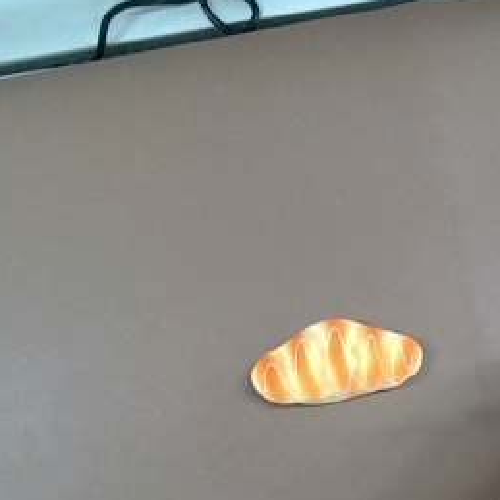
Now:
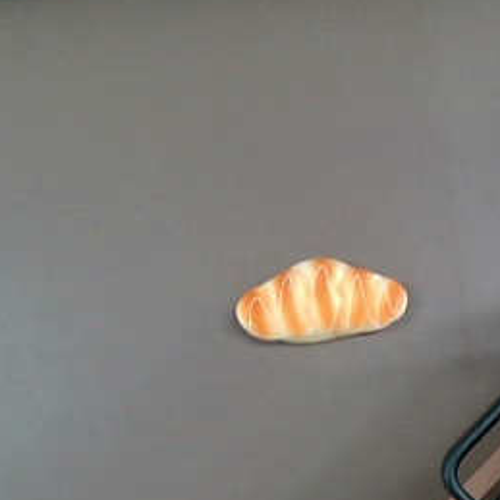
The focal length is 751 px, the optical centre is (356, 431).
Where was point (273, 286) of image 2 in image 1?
[286, 351]
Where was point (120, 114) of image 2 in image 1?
[125, 188]
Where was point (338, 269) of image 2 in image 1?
[352, 329]
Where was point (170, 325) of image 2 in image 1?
[186, 393]
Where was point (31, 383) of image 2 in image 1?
[50, 459]
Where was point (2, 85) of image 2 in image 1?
[7, 167]
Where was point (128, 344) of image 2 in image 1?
[144, 415]
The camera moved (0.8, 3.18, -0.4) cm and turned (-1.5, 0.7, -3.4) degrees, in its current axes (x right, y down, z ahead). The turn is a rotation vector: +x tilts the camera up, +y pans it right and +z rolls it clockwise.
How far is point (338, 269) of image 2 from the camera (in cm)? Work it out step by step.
In image 1: (352, 329)
Lens distortion: small
Corrected for the turn = (352, 329) rotated by (1.5, -0.7, 3.4) degrees = (349, 309)
Shift in y = 309 - 269 = 40 px
Pixels from centre = 309 - 431 = -122 px
Depth = (focal length * move down - pixels from centre * move ahead) / shift = (751 * 3.18 - (-122) * (-0.4)) / 40 = (2388.18 - 48.8) / 40 = 2339.38 / 40 = 58.5 cm
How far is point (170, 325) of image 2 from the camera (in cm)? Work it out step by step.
In image 1: (186, 393)
Lens distortion: small
Corrected for the turn = (186, 393) rotated by (1.5, -0.7, 3.4) degrees = (179, 363)
Shift in y = 363 - 325 = 38 px
Pixels from centre = 363 - 431 = -68 px
Depth = (focal length * move down - pixels from centre * move ahead) / shift = (751 * 3.18 - (-68) * (-0.4)) / 38 = (2388.18 - 27.2) / 38 = 2360.98 / 38 = 62.1 cm
